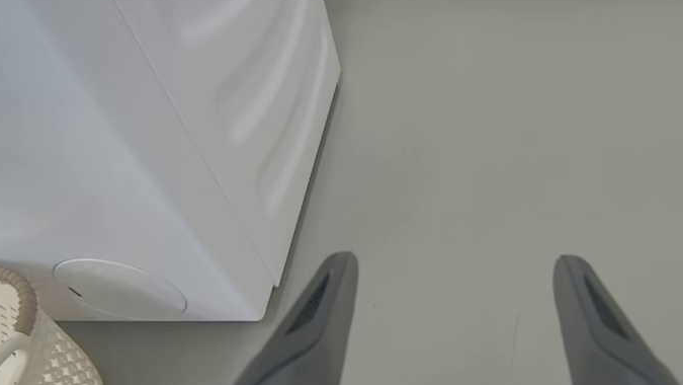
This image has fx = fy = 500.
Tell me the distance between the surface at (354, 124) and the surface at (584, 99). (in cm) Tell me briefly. They're about 31.2cm apart.
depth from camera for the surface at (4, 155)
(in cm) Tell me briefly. Maybe 34.1cm.
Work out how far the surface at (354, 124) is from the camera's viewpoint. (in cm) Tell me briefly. Approximately 68.1cm.
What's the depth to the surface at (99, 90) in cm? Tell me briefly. It's 29.2cm away.
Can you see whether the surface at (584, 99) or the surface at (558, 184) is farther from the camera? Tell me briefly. The surface at (584, 99) is farther.
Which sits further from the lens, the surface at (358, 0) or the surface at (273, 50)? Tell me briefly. The surface at (358, 0) sits farther back.
